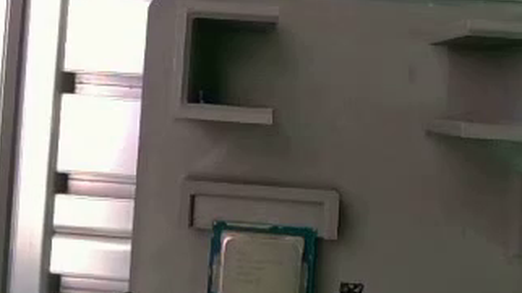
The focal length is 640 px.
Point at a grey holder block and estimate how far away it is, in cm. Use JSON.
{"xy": [504, 67], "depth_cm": 23.5}
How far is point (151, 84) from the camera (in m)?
0.248
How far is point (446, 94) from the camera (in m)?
0.242
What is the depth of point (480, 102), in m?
0.242
